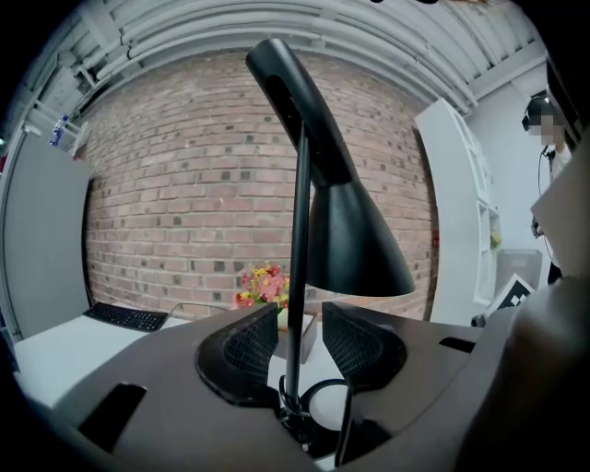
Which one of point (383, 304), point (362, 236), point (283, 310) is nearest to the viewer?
point (362, 236)

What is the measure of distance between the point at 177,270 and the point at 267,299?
1.383 feet

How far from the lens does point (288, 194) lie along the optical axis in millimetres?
514

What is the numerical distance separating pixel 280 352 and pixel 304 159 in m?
0.427

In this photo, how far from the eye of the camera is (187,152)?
44.4 centimetres

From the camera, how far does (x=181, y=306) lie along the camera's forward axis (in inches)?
16.81

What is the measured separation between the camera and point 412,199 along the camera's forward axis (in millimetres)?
628

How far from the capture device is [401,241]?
23.78 inches

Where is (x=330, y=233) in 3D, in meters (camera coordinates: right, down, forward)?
(0.024, -0.001, 0.103)

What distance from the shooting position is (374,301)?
570 mm

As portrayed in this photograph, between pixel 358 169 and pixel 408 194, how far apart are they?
34.0 cm

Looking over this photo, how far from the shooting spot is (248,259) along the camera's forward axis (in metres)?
0.484

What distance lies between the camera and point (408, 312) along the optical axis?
0.613m

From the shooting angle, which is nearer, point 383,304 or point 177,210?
point 177,210

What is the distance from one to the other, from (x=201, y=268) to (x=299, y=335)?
51.7 centimetres

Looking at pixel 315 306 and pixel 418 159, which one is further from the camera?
pixel 418 159

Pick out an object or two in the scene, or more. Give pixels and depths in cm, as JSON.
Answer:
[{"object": "table lamp", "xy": [356, 239], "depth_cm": 9.7}]

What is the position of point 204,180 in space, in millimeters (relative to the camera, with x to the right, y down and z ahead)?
(-364, -215, 460)
